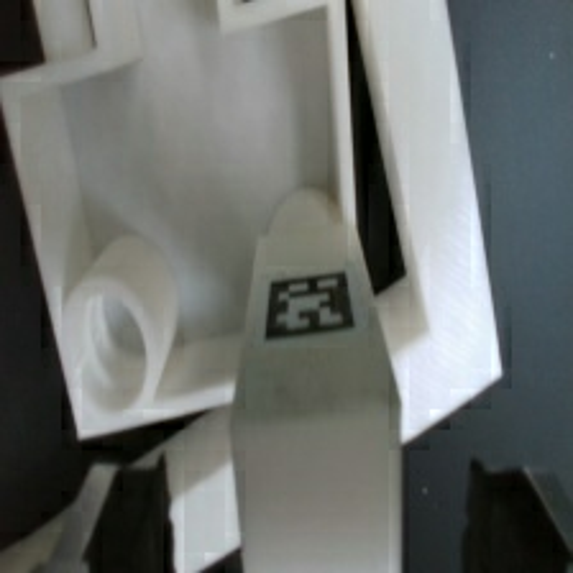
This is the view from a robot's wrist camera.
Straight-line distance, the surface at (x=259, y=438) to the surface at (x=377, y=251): 0.10 m.
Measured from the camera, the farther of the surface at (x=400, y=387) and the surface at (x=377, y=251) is the surface at (x=377, y=251).
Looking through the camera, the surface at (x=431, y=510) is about 0.18 m away.
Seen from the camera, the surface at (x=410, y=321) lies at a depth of 0.14 m.
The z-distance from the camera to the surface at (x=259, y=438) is 0.07 m.
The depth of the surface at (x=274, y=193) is 0.15 m.
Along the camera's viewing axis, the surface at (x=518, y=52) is 0.14 m out.
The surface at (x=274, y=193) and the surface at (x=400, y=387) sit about 0.06 m from each other.
